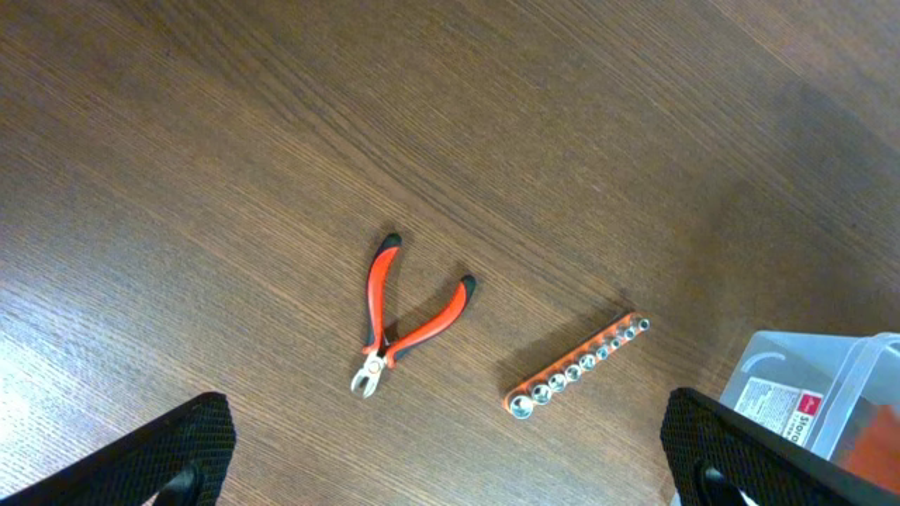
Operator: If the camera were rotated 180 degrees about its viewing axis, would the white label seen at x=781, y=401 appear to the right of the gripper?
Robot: no
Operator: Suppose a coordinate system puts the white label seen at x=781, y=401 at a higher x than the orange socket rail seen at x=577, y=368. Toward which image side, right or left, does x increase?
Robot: right
